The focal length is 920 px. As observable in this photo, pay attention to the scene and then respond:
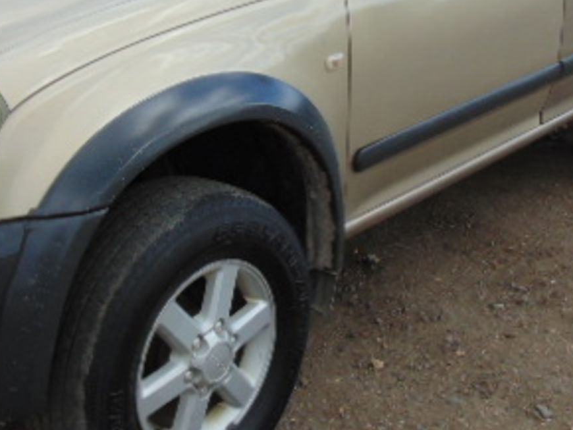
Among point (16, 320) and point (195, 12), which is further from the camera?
point (195, 12)

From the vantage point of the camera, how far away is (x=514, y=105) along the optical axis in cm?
323

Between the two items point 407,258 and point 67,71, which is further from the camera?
point 407,258

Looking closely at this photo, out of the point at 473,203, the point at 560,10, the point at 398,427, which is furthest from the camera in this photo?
the point at 473,203

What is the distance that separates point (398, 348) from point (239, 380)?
860 millimetres

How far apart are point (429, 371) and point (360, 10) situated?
3.66 ft

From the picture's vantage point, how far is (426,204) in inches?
160

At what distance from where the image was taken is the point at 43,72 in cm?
179

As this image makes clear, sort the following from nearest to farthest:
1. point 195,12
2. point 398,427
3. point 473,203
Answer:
1. point 195,12
2. point 398,427
3. point 473,203

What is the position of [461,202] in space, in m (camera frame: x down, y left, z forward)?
(-0.06, -0.75, 4.09)

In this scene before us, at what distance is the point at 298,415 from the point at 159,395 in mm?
677

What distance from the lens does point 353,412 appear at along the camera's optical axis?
105 inches

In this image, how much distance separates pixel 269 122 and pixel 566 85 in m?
1.73

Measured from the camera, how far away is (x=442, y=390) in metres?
2.79

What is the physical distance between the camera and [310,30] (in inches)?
91.3

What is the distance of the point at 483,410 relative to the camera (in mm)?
2695

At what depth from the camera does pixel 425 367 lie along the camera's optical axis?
2.90m

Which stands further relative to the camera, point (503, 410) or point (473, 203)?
point (473, 203)

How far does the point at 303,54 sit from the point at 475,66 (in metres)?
0.83

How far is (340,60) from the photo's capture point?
242 cm

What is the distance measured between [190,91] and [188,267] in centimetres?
38

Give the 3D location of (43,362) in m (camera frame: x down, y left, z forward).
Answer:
(0.29, 0.47, 1.80)

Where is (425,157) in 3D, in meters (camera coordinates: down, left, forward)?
(-0.18, -0.43, 2.92)
